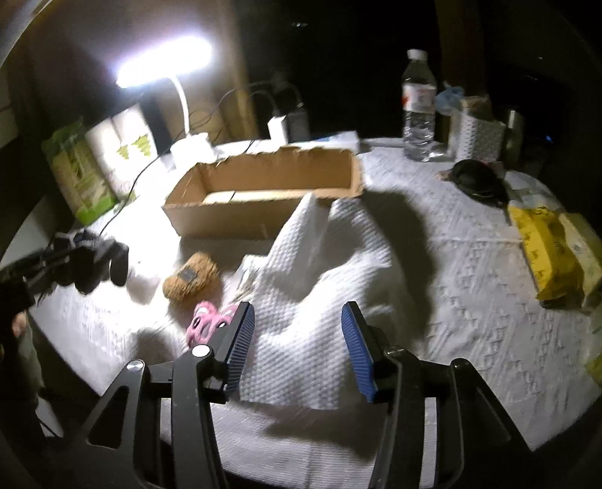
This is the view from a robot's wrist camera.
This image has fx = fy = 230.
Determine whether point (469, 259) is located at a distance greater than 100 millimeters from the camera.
yes
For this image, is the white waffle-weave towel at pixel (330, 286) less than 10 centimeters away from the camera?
no
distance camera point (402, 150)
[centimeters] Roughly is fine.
Its depth is about 44 centimeters.
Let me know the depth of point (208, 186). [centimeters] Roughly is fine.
Its depth is about 38 centimeters.
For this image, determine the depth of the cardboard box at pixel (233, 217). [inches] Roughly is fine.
Roughly 10 inches.
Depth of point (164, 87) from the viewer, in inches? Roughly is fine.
The depth is 18 inches.
